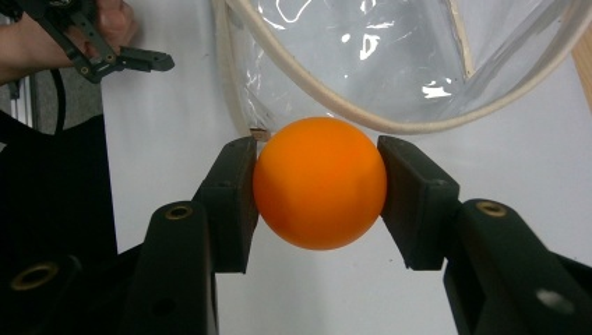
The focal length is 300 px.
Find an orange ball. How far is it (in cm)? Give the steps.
Pixel: (319, 176)
Endpoints: (319, 117), (319, 249)
Size in pixels = 249 - 117 = 132 px
True size ~ 4.2 cm
Depth = focal length * true size / size in pixels = 300 * 4.2 / 132 = 9.5 cm
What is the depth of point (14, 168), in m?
0.46
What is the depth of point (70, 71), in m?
1.15
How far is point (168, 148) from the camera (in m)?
0.33
